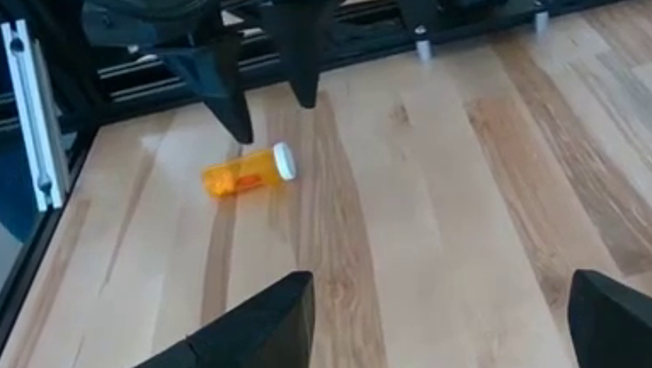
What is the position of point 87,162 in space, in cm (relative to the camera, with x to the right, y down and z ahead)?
(-20.3, -1.8, 50.5)

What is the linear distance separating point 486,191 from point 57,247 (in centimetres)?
31.1

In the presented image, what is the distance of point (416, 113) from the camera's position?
1.425 feet

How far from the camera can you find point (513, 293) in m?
0.288

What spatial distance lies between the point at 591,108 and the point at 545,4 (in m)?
0.131

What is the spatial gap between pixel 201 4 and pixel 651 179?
0.904 ft

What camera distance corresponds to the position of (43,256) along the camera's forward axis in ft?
1.395

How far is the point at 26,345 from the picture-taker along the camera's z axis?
361 millimetres

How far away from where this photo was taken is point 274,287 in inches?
3.83

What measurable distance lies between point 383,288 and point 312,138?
166 millimetres

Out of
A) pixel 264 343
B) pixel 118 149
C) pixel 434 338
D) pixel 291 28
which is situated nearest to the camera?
pixel 264 343

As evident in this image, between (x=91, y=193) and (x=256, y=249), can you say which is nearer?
(x=256, y=249)

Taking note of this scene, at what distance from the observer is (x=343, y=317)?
309 mm

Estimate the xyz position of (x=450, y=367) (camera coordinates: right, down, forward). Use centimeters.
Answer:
(6.2, 9.2, 26.8)

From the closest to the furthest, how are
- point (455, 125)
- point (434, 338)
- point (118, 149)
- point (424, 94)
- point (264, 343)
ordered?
point (264, 343) < point (434, 338) < point (455, 125) < point (424, 94) < point (118, 149)

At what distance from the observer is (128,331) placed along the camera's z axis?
346 mm

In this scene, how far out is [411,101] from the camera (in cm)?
44.8

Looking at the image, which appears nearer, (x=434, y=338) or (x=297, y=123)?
(x=434, y=338)

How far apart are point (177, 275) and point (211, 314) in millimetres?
47

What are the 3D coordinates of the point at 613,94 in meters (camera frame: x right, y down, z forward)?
(0.213, -0.066, 0.386)

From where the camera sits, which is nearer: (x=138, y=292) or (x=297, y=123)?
(x=138, y=292)

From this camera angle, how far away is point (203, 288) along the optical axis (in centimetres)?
35.5

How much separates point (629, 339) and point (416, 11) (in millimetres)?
469
